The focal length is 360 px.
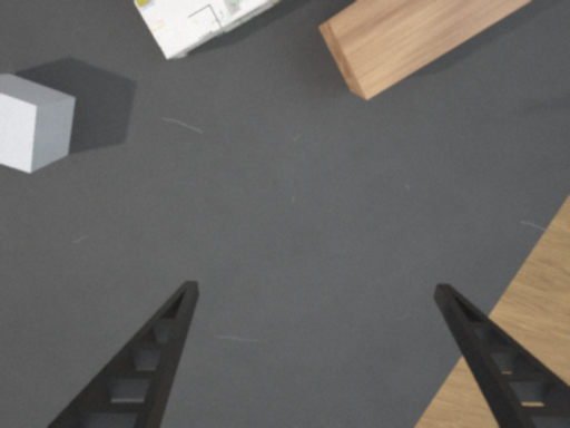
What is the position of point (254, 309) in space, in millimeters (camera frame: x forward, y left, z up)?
(275, 24, -73)

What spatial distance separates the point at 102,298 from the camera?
0.883 ft

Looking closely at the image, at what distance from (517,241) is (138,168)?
0.263 meters

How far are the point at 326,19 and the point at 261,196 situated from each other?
0.110 m

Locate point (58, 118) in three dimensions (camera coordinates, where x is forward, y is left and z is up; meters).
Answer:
(0.200, 0.127, 0.053)

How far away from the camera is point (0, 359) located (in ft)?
0.963

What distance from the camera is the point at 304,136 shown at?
22.0 centimetres

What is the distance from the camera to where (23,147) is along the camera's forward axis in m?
0.185

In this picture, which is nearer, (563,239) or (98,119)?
(98,119)

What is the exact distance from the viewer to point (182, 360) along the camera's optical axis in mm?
296

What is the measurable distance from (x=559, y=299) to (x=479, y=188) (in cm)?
144.8

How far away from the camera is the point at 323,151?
224 mm

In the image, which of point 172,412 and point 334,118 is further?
point 172,412

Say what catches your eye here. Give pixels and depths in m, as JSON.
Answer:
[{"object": "block", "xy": [403, 36], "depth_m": 0.159}]

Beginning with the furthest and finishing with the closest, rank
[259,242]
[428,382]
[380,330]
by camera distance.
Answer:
[428,382] → [380,330] → [259,242]

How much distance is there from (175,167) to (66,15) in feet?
0.321

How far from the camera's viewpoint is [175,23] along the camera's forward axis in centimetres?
16.9

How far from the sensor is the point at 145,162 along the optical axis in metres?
0.226
